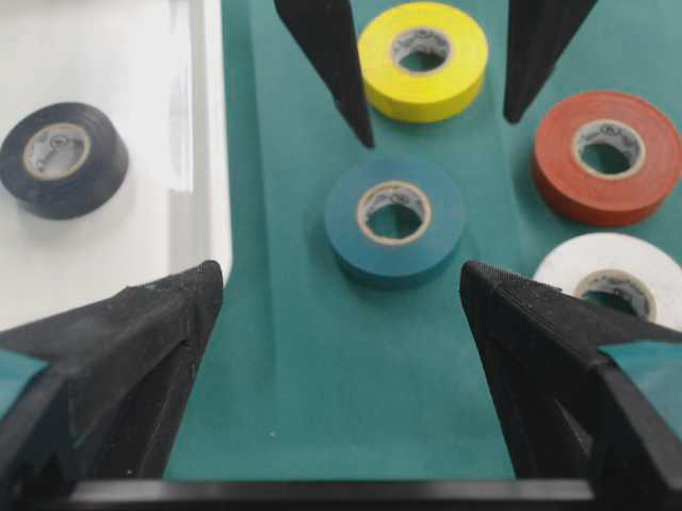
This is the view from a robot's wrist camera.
I want to know how far point column 277, row 350 is from the camera. -> 335 mm
Which is the more faraway one, point column 93, row 309 or point column 193, row 357? -> Point column 193, row 357
Find the distance between point column 530, row 418 and the camera. -> 130 mm
Does the gap between the lens and point column 223, row 261 exceed 500 mm? Reply YES or NO. -> NO
Identify the one closer to the camera: point column 517, row 437 or point column 296, row 306. -> Point column 517, row 437
Measure the straight-line distance from point column 93, row 309 to point column 193, row 357. -> 30 mm
How much is the distance from point column 517, row 437 to point column 530, row 418? -> 4 mm
